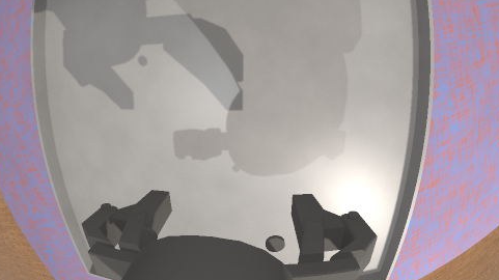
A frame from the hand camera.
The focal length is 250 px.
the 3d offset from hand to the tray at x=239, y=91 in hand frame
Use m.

right by 0.002 m, up by 0.048 m and forward by 0.053 m

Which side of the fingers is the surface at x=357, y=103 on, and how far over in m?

right by 0.079 m

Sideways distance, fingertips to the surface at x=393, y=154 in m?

right by 0.114 m

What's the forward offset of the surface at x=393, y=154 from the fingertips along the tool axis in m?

0.053 m

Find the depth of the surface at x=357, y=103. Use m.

0.154 m

